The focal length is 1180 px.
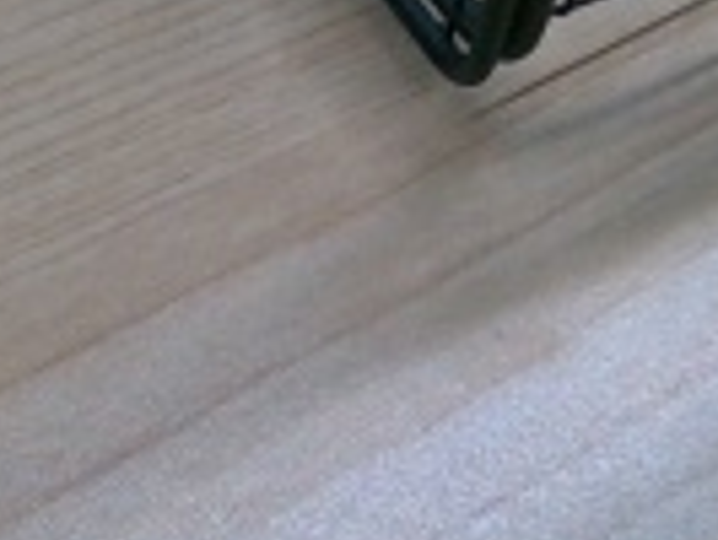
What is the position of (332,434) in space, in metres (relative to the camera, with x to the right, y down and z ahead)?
(-0.003, 0.015, 0.105)

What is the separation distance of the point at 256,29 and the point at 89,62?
0.018 m

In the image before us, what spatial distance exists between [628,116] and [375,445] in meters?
0.045

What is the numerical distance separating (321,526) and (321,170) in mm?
37

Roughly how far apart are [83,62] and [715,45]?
67 mm

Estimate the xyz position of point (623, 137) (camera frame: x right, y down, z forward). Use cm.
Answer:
(2.7, -1.3, 12.3)

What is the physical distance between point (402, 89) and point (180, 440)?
45mm

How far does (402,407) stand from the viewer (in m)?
0.107

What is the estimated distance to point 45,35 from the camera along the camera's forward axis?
12.5 centimetres

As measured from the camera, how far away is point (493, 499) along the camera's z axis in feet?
0.340

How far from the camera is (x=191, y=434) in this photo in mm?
104

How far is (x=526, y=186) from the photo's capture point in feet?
0.393

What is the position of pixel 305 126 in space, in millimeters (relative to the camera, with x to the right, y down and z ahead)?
(-6, -15, 121)

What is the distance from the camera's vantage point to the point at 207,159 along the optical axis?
0.389ft

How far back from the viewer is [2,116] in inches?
4.69

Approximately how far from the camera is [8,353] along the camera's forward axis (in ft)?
0.349

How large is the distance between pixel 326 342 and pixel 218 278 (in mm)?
12

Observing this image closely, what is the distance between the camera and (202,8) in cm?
12.8
